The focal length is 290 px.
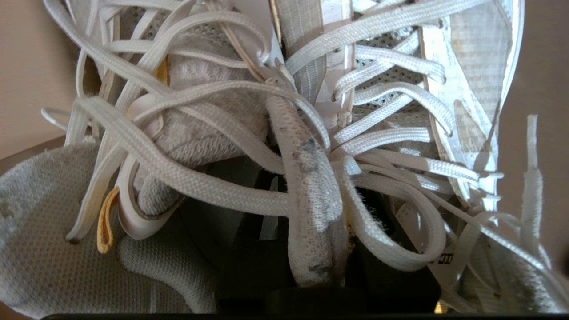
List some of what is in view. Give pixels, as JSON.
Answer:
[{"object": "shoe collars", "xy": [306, 199]}]

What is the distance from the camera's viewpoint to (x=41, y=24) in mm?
234

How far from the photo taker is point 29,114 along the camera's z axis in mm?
244

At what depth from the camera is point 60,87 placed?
0.794 feet

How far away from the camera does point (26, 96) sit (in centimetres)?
24.2
